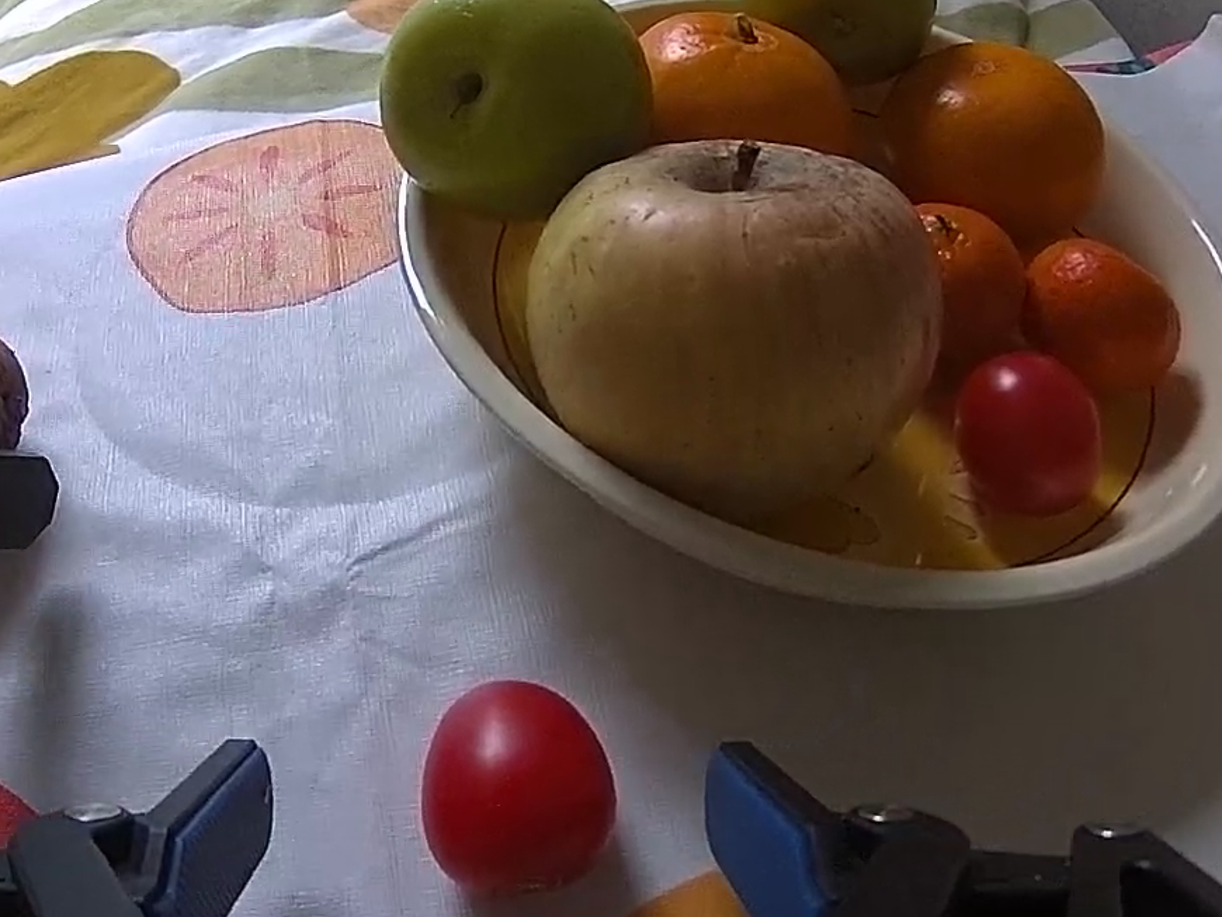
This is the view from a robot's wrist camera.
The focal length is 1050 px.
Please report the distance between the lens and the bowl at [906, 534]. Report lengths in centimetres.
19.4
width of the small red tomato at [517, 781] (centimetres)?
2.6
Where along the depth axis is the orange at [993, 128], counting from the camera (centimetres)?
21.3
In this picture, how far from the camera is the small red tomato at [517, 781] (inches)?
5.3
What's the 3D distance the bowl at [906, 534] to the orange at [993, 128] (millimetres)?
103
